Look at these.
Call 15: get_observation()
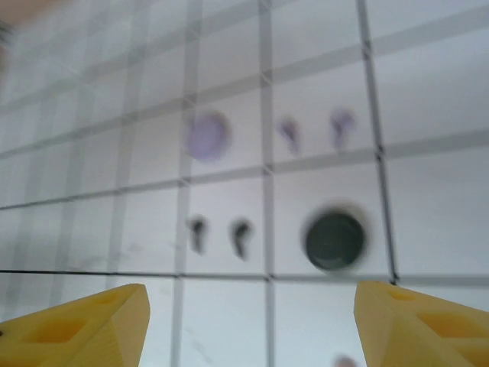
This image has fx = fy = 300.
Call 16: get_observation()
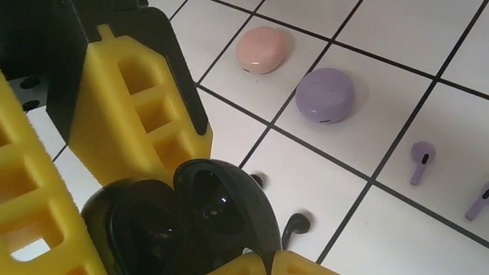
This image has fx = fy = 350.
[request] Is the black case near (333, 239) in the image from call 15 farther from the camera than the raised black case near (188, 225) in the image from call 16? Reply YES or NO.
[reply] YES.
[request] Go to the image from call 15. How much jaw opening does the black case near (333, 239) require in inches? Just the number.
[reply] 1.7
